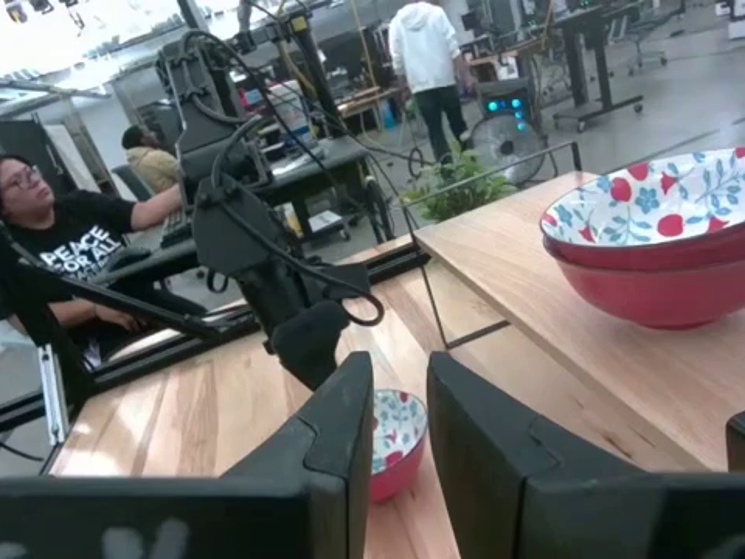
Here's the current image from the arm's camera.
**Question:** Determine if the end effector, advanced 300 millimetres along its pointing direction, would still be short of the top floral bowl seen at (677, 202). Return JSON.
**Answer:** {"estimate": false}

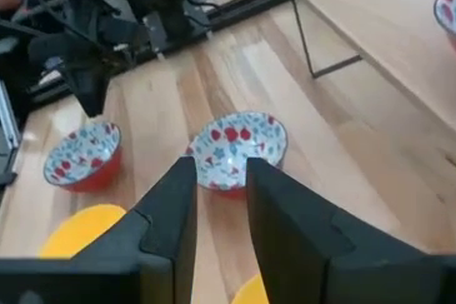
**Question:** Determine if the end effector, advanced 700 millimetres along its pointing direction, would still be short of the floral mini bowl seen at (245, 135). Return JSON.
**Answer:** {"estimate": false}

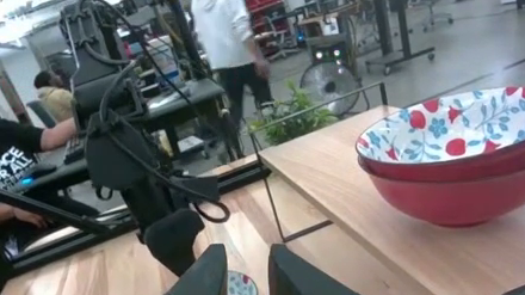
**Question:** Determine if the end effector, advanced 400 millimetres along its pointing direction, would still be short of the top floral bowl seen at (461, 129). Return JSON.
**Answer:** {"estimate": false}

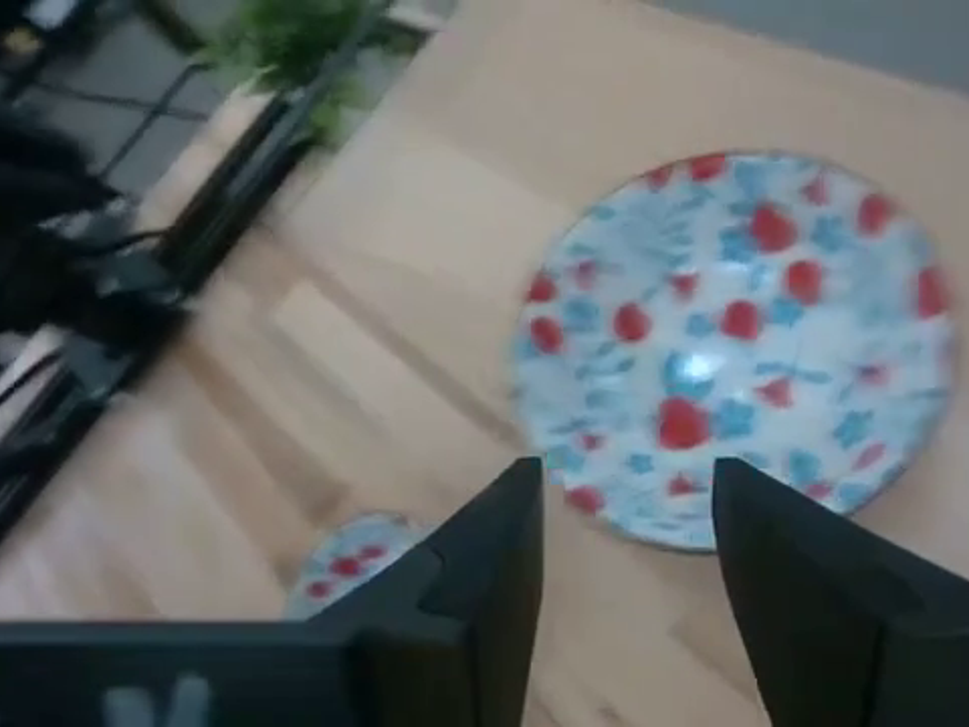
**Question:** Determine if the end effector, advanced 220 millimetres along its pointing direction, would still be short of the top floral bowl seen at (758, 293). Return JSON.
**Answer:** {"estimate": false}

